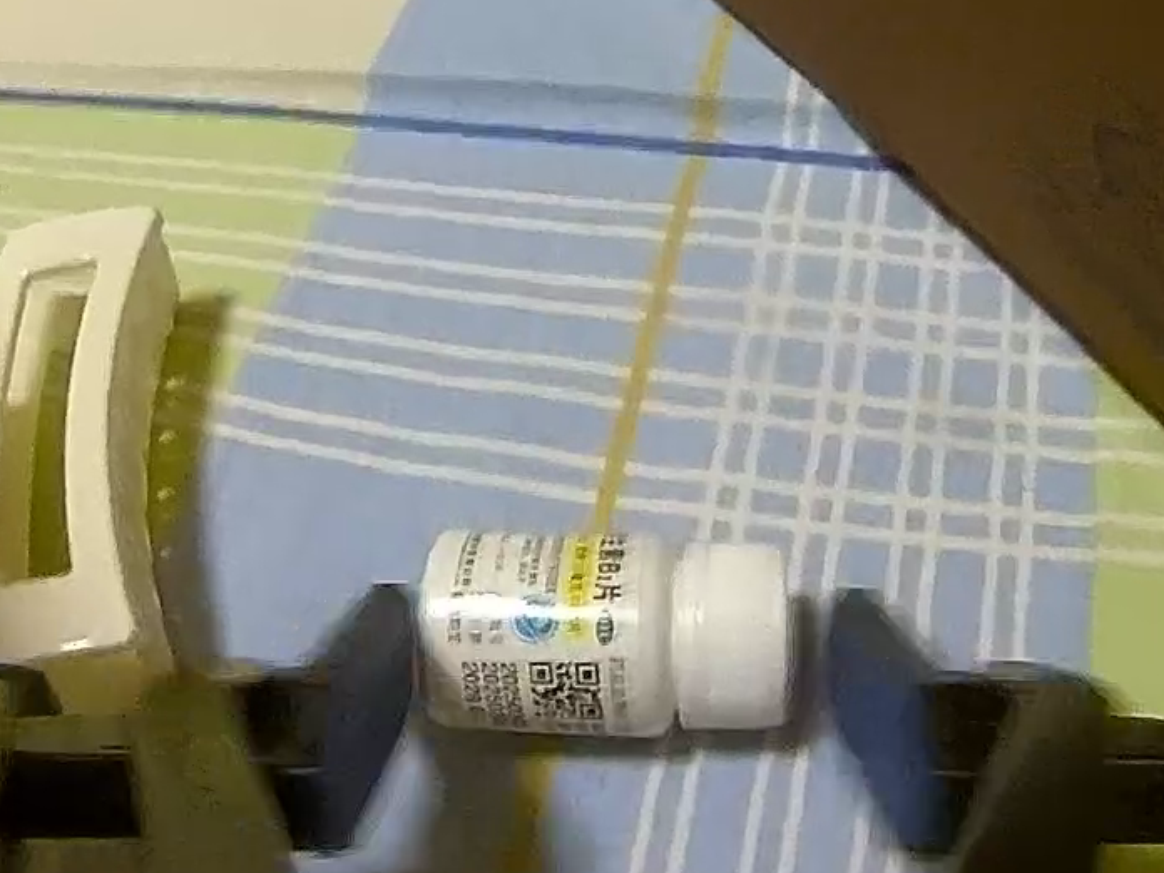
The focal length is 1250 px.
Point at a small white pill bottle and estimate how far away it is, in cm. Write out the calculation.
Pixel: (552, 634)
Edges: (603, 734), (607, 534)
Span in the image = √((607 - 603)² + (734 - 534)²) = 200 px
True span ≈ 2.6 cm
Distance = focal length · true span / span in the image = 1250 · 2.6 / 200 = 16.2 cm
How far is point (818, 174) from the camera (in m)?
0.228
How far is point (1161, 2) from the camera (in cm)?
14.1
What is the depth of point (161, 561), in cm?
19.4
